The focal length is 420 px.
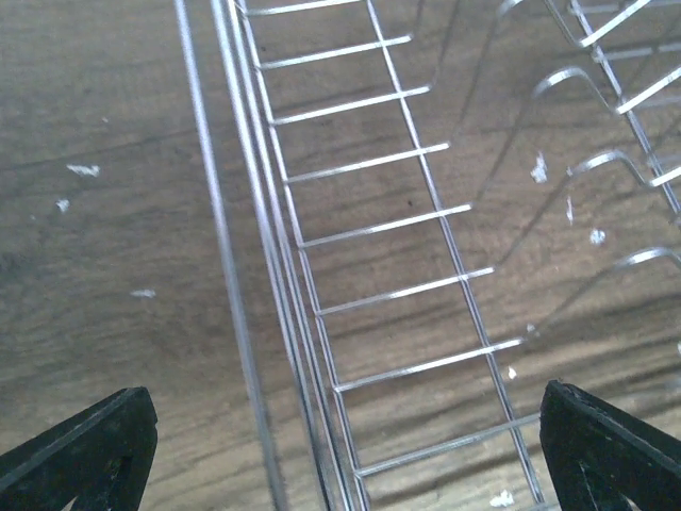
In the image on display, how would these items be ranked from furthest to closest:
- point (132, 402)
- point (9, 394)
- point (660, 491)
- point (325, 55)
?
1. point (325, 55)
2. point (9, 394)
3. point (132, 402)
4. point (660, 491)

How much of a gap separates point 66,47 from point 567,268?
287 millimetres

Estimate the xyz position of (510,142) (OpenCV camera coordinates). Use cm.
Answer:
(8.9, -6.3, 22.4)

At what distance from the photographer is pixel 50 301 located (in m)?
0.185

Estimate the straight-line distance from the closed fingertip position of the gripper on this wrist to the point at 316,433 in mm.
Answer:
94

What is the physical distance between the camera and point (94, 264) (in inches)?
7.52

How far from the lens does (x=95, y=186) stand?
20.1 centimetres

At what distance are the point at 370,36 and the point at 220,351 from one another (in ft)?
0.623

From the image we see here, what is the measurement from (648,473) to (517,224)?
165mm

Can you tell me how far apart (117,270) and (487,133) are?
20.0 cm

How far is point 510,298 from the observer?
7.95 inches

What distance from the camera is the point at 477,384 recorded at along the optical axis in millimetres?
190

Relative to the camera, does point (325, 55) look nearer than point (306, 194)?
No

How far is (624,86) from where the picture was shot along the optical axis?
9.51 inches

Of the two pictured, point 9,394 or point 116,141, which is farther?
point 116,141

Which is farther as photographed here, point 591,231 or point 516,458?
point 591,231

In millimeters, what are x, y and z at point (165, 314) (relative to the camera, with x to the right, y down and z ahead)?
(-81, 25, 188)

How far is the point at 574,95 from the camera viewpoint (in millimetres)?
237

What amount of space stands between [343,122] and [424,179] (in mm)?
52

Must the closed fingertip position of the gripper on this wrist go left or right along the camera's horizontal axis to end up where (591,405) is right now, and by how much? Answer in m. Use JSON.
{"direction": "right", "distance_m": 0.046}

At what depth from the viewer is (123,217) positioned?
0.650ft

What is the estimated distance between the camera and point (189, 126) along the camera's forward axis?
0.213 metres

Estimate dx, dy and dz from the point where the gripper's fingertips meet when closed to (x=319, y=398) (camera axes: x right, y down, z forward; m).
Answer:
(-0.012, 0.027, 0.088)

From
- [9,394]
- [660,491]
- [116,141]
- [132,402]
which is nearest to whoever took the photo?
[660,491]

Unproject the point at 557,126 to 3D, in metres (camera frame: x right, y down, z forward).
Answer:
(0.118, -0.074, 0.230)

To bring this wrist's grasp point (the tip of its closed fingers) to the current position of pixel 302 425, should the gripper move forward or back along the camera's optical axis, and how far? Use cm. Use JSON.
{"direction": "forward", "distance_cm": 8.5}

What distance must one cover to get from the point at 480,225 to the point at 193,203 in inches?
5.64
